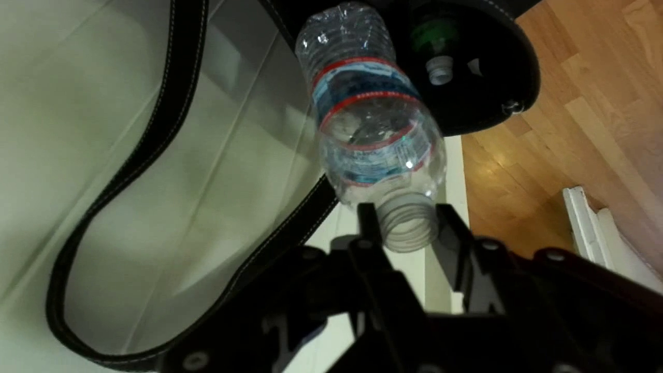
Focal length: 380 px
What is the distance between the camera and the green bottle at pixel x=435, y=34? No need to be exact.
About 17 inches

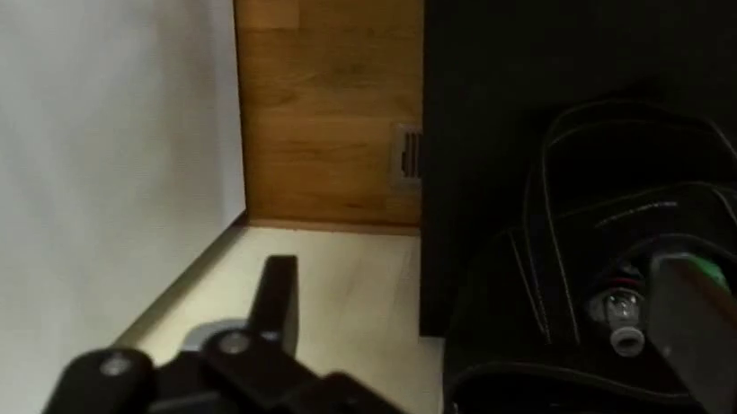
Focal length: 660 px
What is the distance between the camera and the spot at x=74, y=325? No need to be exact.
About 32 inches

